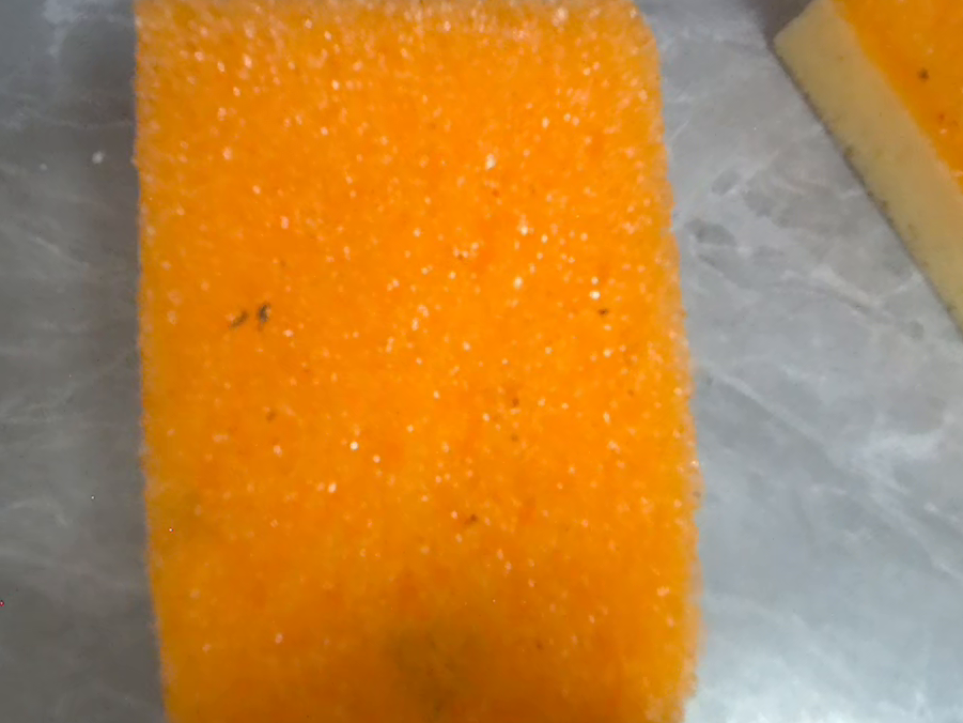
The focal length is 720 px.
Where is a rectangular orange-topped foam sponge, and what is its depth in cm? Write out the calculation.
Position in the image: (421, 442)
Edge pixels: (146, 499), (695, 476)
Apparent size = √((695 − 146)² + (499 − 476)²) = 549 px
True size ≈ 6.7 cm
Depth = focal length × true size / apparent size = 720 × 6.7 / 549 = 8.8 cm
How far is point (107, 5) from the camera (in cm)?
11.5
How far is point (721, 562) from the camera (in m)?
0.110
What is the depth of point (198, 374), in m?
0.086
